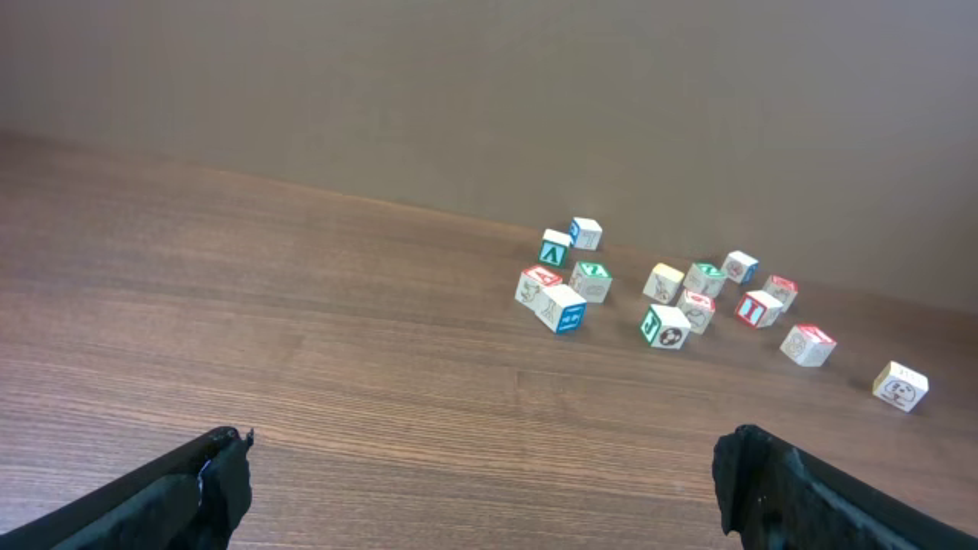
What is the forward (approach-axis) distance from the jaw tips to the green-lettered cube at x=589, y=283?
a) 746 millimeters b) 375 millimeters
Answer: b
Left or right: where is the green-lettered cube at x=589, y=283 relative to the jaws?
a) left b) right
Answer: b
